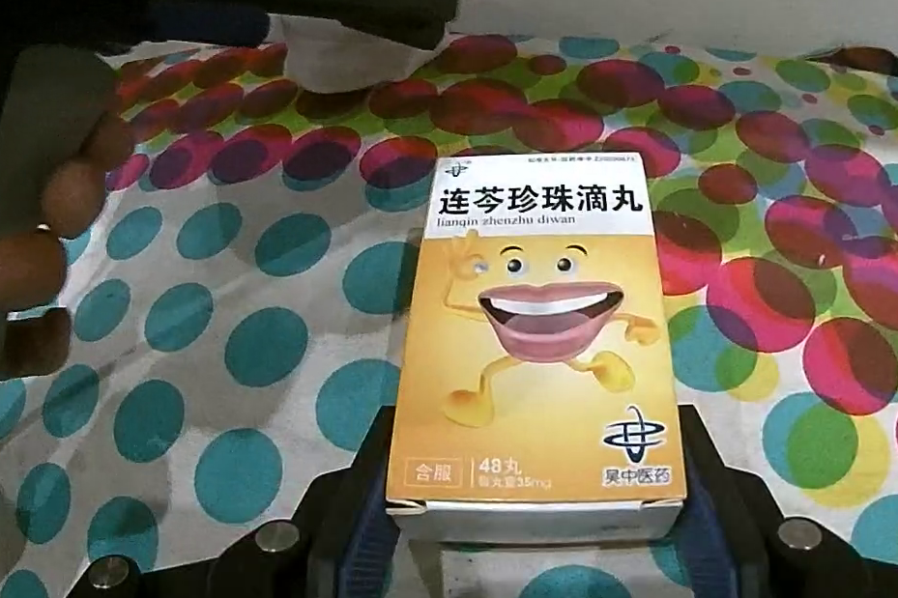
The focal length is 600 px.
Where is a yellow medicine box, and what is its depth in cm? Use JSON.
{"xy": [535, 426], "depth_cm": 10.0}
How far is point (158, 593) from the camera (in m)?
0.063
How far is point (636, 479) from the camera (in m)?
0.095
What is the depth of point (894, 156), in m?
0.185
